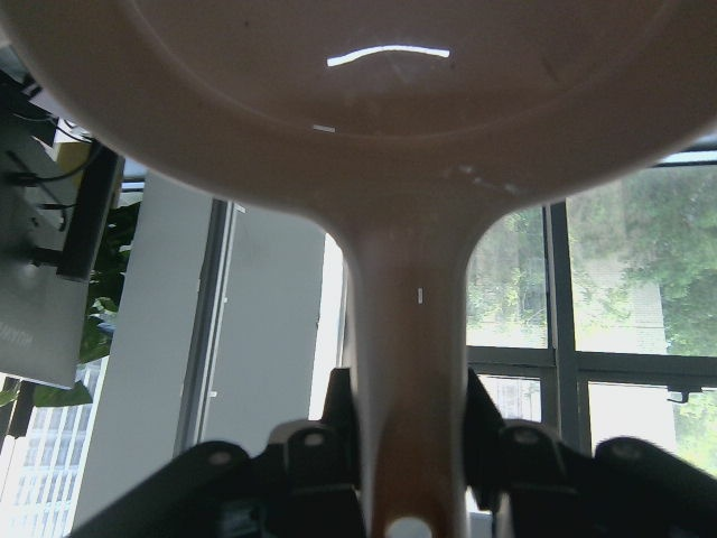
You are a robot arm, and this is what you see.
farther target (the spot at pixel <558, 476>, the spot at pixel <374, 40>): The spot at pixel <374, 40>
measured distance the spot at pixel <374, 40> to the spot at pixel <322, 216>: 2.6 inches
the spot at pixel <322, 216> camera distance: 5.3 inches
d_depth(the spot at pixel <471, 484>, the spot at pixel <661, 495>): 1.2 inches
